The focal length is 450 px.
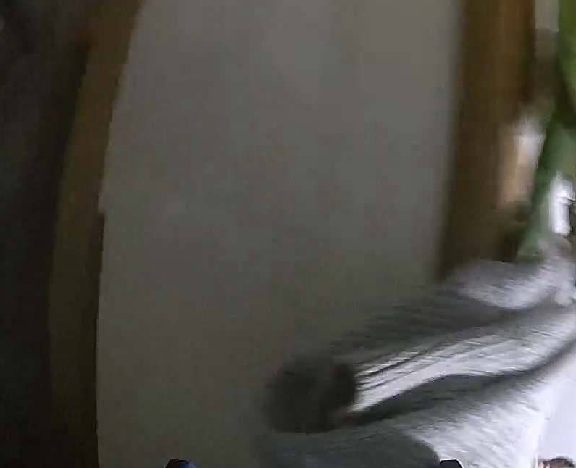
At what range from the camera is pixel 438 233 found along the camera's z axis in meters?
0.194

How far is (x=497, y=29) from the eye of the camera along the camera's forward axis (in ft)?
0.601

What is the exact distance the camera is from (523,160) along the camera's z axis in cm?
18.3

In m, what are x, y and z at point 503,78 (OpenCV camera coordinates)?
(0.096, -0.079, 0.183)

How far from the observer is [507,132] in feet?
0.595

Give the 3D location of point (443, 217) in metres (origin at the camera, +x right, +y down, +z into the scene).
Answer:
(0.069, -0.010, 0.194)

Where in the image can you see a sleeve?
[464,341]

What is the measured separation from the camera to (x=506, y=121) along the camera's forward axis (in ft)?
0.595

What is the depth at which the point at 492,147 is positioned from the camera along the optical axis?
0.603 ft

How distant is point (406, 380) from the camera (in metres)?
0.110

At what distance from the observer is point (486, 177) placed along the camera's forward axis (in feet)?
0.605
